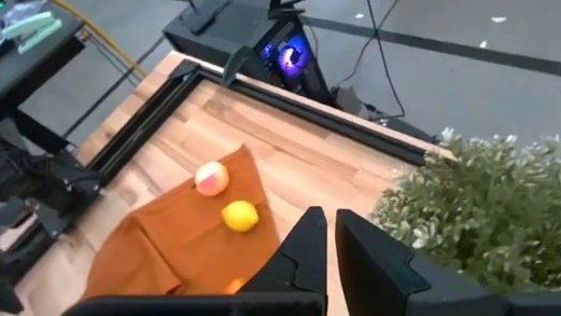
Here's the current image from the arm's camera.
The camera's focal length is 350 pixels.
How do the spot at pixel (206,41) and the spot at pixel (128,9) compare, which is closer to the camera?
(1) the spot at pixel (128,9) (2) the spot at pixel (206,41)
2
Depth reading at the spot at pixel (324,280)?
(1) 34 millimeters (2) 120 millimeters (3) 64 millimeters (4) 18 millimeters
3
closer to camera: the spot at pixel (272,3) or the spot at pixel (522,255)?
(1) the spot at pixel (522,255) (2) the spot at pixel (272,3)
1
